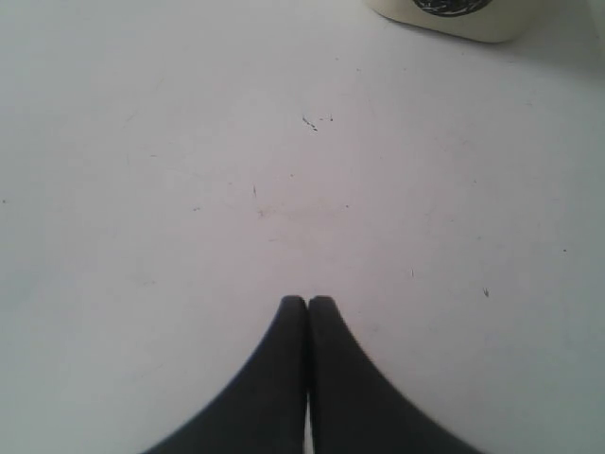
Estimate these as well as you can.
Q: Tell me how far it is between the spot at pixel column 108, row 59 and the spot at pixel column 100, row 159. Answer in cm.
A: About 9.2 centimeters
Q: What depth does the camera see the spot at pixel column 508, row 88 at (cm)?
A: About 37.3 centimeters
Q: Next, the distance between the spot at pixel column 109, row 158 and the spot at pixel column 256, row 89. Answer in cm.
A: About 11.1 centimeters
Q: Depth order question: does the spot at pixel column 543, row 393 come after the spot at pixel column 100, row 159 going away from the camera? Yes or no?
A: No
